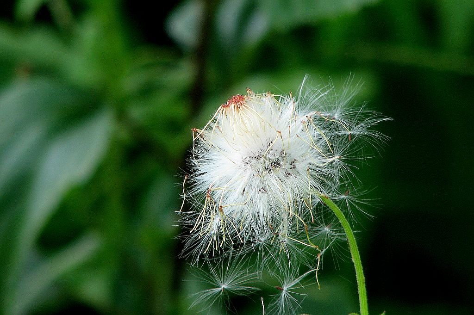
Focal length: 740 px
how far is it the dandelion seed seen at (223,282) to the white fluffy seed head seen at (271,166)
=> roughly 1.8 centimeters
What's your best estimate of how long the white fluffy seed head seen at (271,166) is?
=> About 3.1 centimeters.
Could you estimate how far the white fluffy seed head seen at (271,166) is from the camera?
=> It's roughly 10.0 centimeters from the lens.
